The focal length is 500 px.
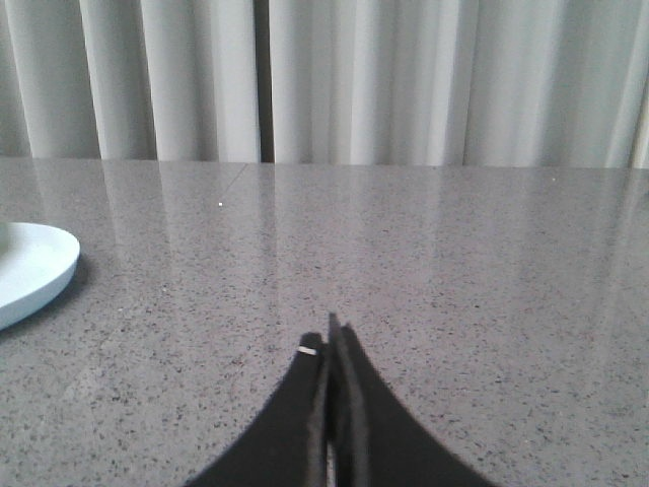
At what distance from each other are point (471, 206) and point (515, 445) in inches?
14.04

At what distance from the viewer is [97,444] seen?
226 mm

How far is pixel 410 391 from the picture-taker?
0.261 metres

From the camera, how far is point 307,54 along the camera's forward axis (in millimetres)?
681

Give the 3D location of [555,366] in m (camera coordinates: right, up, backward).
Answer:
(0.131, -0.075, -0.281)

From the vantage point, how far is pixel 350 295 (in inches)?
14.02

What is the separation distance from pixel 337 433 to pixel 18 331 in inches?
11.57

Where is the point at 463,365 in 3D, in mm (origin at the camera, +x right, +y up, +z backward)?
(80, -75, -281)

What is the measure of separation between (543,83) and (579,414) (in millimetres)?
537

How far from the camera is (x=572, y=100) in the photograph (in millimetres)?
695

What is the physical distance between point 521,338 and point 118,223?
378 millimetres

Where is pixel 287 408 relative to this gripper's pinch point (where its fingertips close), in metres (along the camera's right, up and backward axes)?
(-0.008, 0.003, 0.036)

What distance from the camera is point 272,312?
1.093 ft

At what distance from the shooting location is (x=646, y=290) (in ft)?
1.206

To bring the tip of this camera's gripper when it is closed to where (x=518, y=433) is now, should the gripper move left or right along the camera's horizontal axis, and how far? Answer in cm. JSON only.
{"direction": "right", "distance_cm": 8.8}

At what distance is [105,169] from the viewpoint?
0.689m

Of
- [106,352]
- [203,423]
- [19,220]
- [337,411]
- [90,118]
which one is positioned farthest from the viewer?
[90,118]

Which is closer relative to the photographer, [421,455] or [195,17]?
[421,455]

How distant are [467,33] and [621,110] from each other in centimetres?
23.2

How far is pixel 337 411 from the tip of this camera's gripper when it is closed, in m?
0.029

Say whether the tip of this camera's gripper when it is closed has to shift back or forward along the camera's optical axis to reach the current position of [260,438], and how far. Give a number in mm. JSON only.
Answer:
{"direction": "back", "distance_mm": 44}

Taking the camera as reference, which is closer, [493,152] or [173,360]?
[173,360]

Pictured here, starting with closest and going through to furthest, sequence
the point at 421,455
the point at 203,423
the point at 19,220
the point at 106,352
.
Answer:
the point at 421,455 < the point at 203,423 < the point at 106,352 < the point at 19,220

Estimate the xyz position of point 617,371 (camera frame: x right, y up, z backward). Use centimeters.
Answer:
(16.3, -7.7, -27.8)

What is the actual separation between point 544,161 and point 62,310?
64.0cm

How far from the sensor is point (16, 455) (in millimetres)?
220

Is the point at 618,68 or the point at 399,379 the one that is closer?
the point at 399,379
